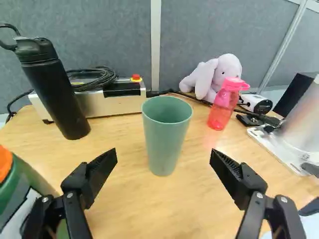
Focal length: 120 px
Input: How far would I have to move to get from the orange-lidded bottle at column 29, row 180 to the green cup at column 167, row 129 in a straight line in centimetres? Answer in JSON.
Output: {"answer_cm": 14.9}
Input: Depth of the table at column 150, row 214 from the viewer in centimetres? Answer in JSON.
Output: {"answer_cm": 22.0}
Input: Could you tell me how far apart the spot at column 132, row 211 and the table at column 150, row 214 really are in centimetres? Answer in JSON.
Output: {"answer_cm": 3.4}
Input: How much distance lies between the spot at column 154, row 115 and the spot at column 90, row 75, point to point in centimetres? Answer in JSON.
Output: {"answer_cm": 41.1}
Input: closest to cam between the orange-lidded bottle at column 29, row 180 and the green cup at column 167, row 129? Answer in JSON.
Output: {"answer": "orange-lidded bottle"}
